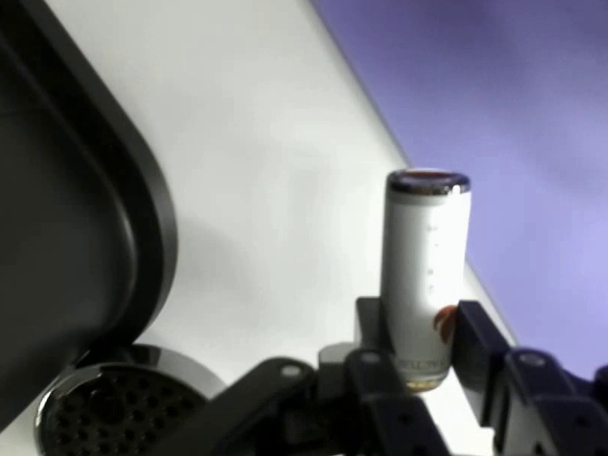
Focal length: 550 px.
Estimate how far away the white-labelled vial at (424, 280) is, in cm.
14.9
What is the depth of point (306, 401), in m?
0.117
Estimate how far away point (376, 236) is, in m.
0.209
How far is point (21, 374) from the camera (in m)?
0.170
